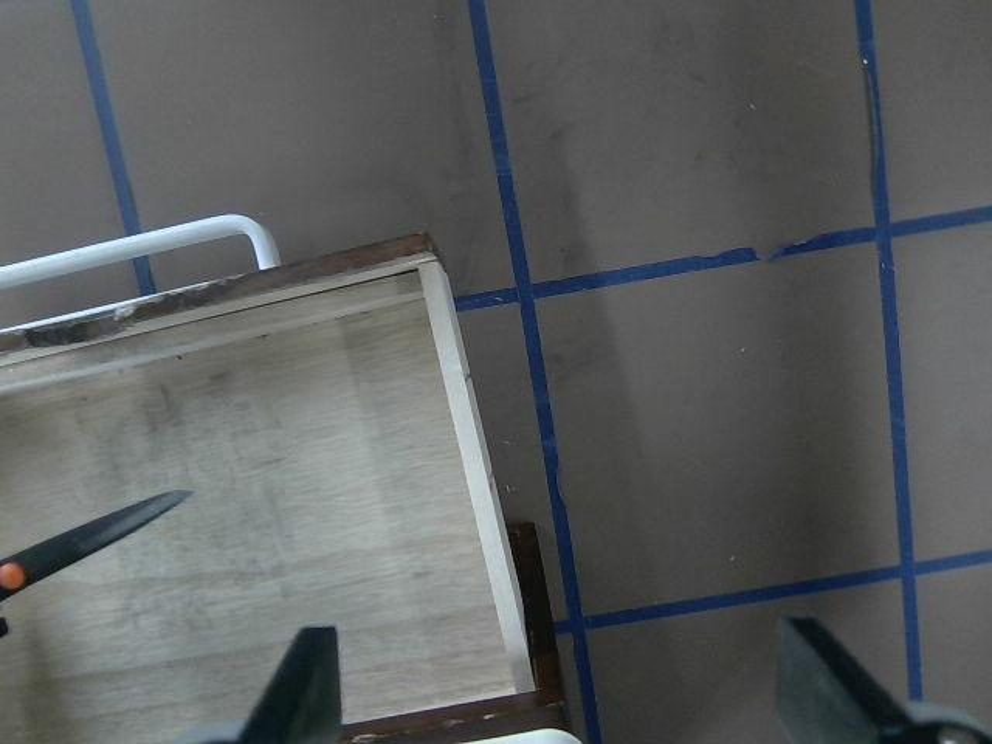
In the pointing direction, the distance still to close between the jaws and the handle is 18.5 cm.
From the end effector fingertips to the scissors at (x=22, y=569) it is 23.4 cm.
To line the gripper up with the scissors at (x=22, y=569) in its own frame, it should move 19.9 cm left and 3.0 cm down.
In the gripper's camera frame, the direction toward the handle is up.
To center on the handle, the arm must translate left.
